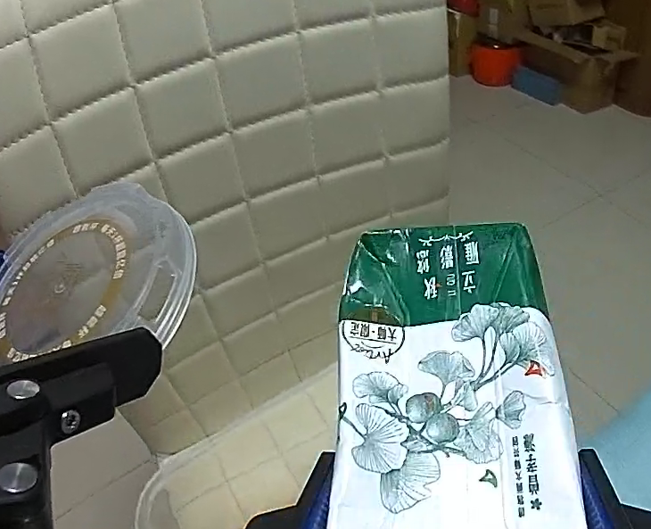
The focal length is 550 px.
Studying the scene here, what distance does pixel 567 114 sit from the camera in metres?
1.895

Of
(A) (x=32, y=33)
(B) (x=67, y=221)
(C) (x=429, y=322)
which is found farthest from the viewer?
(A) (x=32, y=33)

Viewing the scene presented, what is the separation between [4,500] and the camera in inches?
2.66

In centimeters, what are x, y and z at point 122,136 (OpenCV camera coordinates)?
(-14.9, -9.4, 37.3)

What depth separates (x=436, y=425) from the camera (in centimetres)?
10.6

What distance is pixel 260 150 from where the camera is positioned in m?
0.429

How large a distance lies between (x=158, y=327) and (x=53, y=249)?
0.060m

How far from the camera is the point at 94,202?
179mm

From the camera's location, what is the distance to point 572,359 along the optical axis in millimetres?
1099

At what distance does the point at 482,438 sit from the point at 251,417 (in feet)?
1.687

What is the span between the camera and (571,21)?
175.1 cm

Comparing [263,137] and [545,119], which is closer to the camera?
[263,137]

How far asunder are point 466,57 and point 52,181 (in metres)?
2.099

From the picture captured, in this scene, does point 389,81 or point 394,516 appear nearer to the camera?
point 394,516

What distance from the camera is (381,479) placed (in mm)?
99

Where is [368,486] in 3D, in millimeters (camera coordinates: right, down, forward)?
(7, 42, 99)

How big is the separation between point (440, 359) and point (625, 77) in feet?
7.180

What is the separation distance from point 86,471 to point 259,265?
0.876m

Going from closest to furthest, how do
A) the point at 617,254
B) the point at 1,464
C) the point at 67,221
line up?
the point at 1,464, the point at 67,221, the point at 617,254

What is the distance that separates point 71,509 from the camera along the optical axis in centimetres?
100.7

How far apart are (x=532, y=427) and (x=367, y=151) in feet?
1.271

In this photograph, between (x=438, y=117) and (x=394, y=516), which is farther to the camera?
(x=438, y=117)

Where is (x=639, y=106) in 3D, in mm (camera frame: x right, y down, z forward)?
(1194, -669, 1861)
